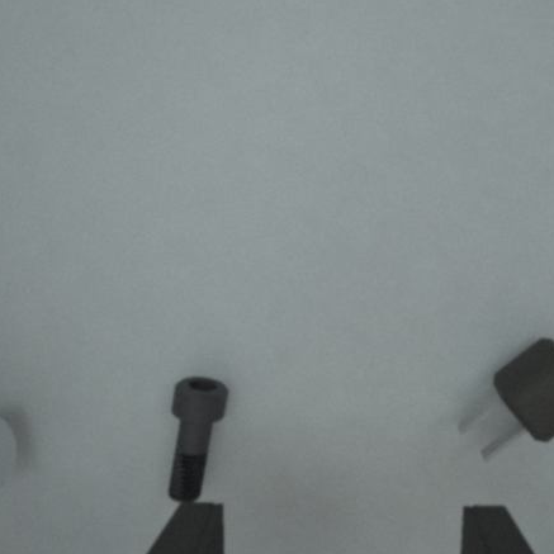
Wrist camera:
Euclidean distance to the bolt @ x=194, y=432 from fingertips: 8.6 centimetres.
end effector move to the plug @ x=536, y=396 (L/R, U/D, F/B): 6.0 centimetres to the right, 1.3 centimetres up and 5.1 centimetres forward.
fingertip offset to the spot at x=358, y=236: 0.5 centimetres to the right, 6.0 centimetres up and 8.1 centimetres forward.
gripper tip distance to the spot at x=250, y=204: 11.4 centimetres.
